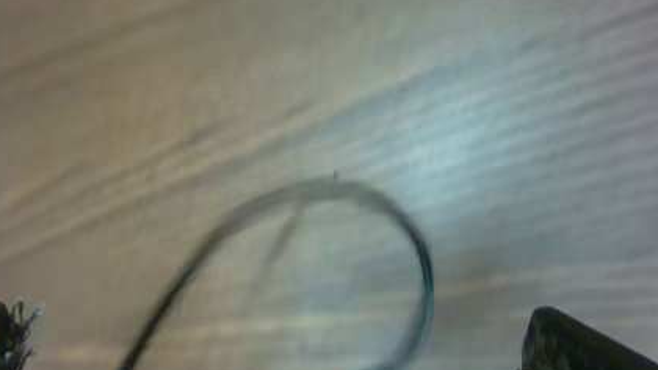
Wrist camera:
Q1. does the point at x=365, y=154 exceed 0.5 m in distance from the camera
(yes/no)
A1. No.

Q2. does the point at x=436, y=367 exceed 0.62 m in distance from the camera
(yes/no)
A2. No.

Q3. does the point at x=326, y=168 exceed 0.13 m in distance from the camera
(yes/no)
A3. Yes.

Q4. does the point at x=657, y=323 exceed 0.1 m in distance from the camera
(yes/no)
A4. Yes.

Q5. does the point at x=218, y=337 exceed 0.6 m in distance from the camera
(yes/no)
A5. No.

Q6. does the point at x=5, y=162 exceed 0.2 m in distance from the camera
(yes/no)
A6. Yes.

